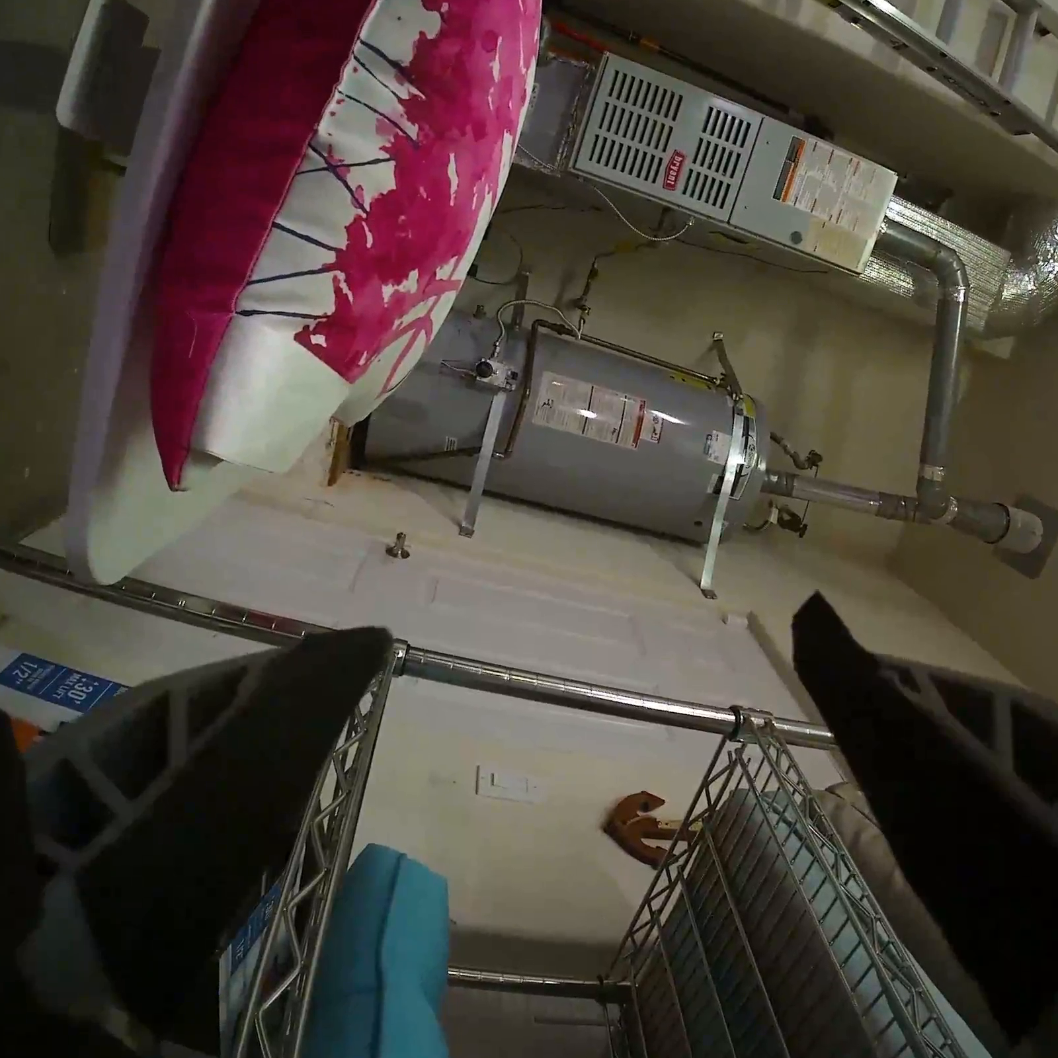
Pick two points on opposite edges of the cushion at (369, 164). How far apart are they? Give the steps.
Physical span ≈ 17.0 cm
Endpoints: (214, 98), (489, 215)
Span in the image = sqrt((489 - 214)^2 + (215 - 98)^2) = 299 px
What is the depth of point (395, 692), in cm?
126.0
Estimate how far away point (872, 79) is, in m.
1.898
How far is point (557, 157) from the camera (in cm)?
190.7
